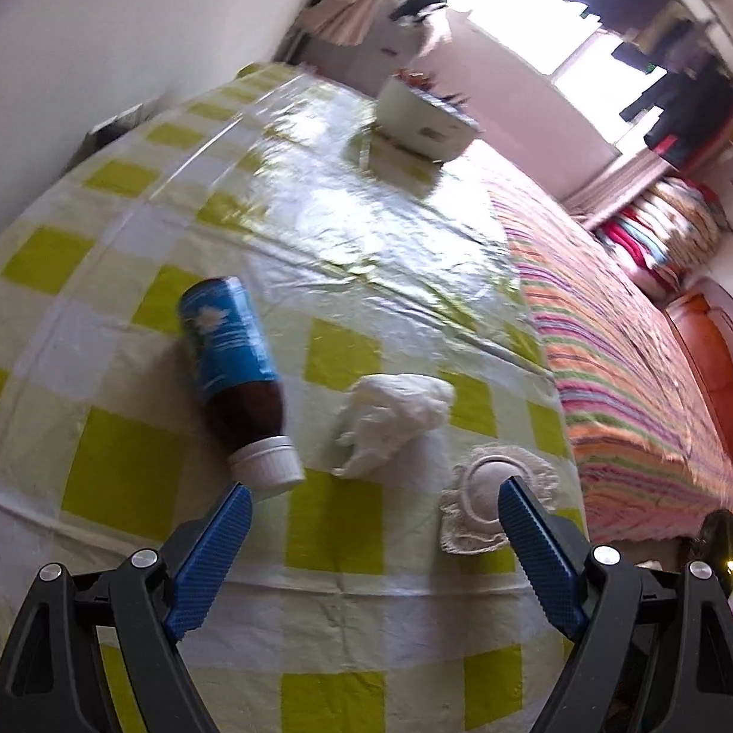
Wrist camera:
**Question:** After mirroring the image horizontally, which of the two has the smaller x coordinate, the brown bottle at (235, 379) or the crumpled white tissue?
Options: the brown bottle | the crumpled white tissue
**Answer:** the crumpled white tissue

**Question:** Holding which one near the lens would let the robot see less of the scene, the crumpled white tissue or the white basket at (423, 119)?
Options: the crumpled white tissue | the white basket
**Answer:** the white basket

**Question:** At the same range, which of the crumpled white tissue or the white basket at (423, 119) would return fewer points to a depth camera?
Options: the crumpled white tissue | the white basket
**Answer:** the crumpled white tissue

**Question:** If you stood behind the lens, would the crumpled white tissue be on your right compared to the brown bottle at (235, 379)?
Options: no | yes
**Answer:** yes

